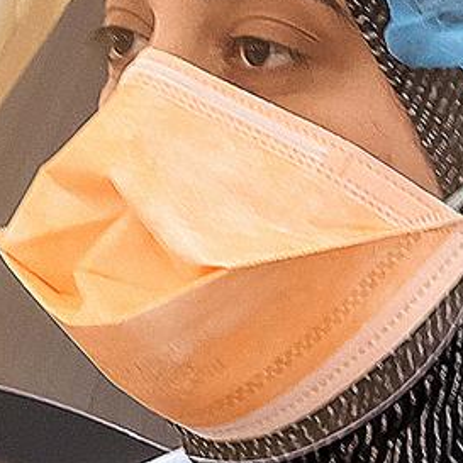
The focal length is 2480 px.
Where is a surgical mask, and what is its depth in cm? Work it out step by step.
Position in the image: (234, 253)
Opposite edges: (21, 207), (448, 294)
Size in pixels = √((448 - 21)² + (294 - 207)²) = 436 px
True size ≈ 14.8 cm
Depth = focal length × true size / size in pixels = 2480 × 14.8 / 436 = 84.2 cm
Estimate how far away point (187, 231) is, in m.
0.821
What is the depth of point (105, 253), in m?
0.836
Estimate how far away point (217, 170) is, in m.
0.836
